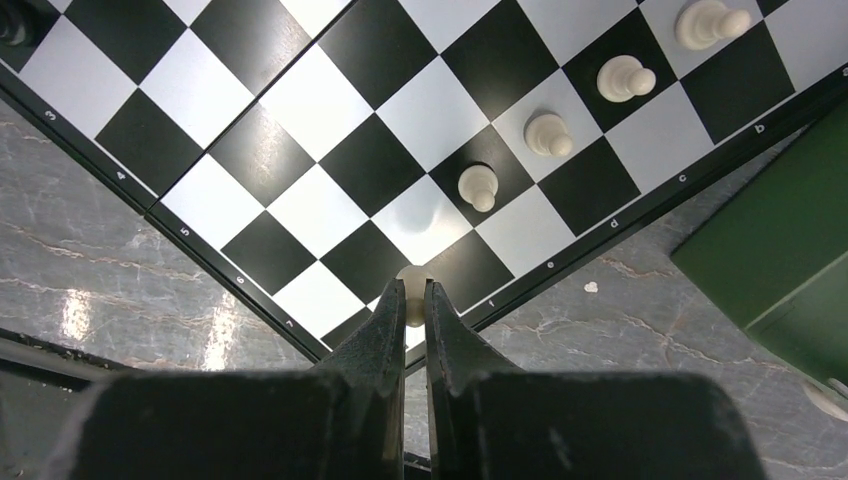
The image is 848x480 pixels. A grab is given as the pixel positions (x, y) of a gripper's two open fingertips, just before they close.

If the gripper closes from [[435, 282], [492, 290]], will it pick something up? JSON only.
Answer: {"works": false, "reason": "misses"}

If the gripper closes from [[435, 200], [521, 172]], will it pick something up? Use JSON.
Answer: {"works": true}

